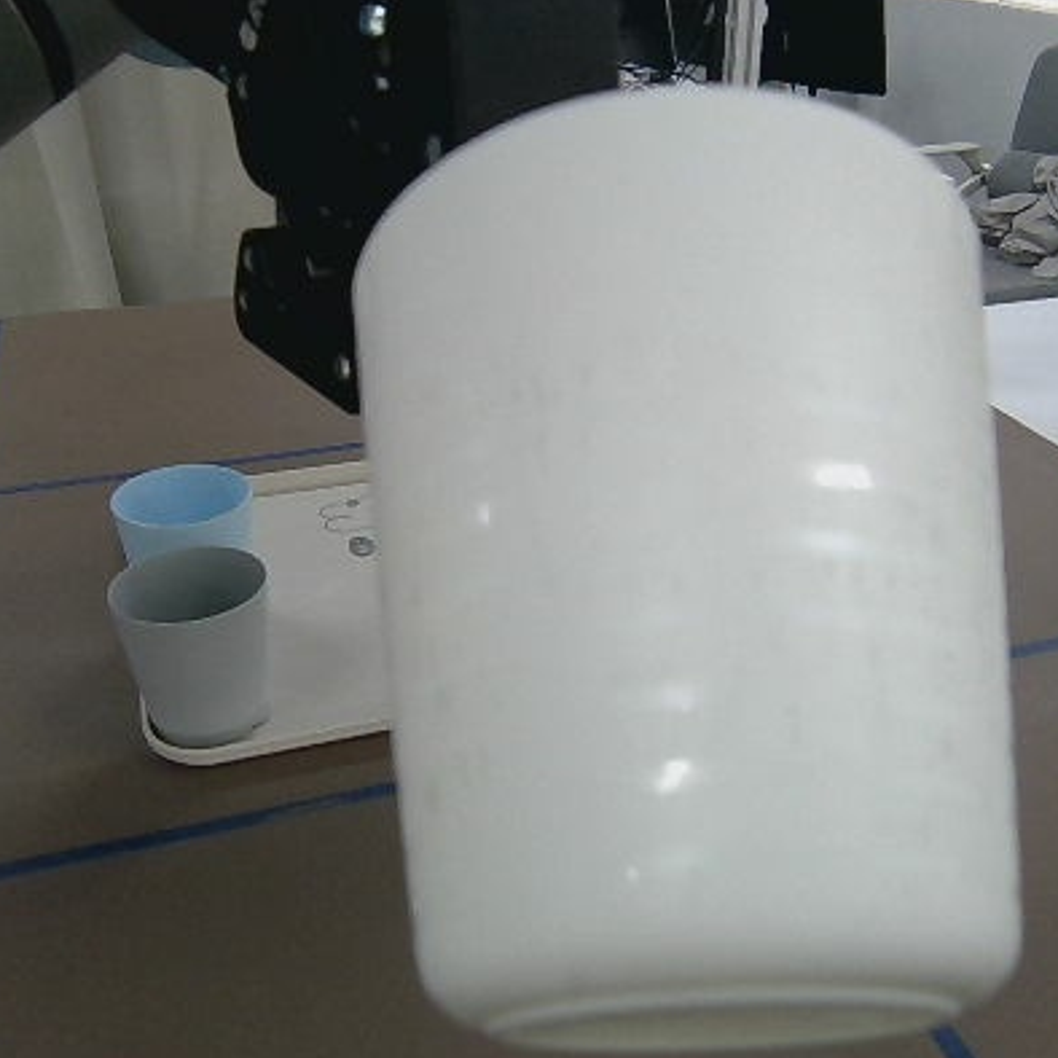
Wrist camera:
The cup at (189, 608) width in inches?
2.6
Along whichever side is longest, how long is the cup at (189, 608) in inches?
4.0
